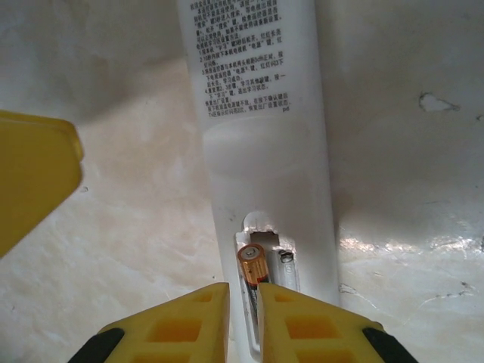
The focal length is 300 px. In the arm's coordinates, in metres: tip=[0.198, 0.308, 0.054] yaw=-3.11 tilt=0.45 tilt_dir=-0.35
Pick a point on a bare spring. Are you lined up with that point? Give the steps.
Bare spring: at (286, 257)
Spot straight below the gripper: (266, 264)
Offset right in the picture ≈ 0.006 m
Offset up in the picture ≈ 0.002 m
Picture right, in the arm's axes = (cos(yaw), sin(yaw)) = (cos(-3.11), sin(-3.11)) = (-1.000, -0.032)
Picture up, in the arm's axes = (-sin(yaw), cos(yaw)) = (0.032, -1.000)
Move = offset right × picture right + offset up × picture up = 0.006 × (-1.000, -0.032) + 0.002 × (0.032, -1.000) = (-0.006, -0.002) m
Target = tip + move = (0.198, 0.308) + (-0.006, -0.002) = (0.192, 0.306) m
Distance to move = √((-0.006)² + (-0.002)²) = 0.006 m
Lined up (within 0.02 m)? 0.006 < 0.02, so yes
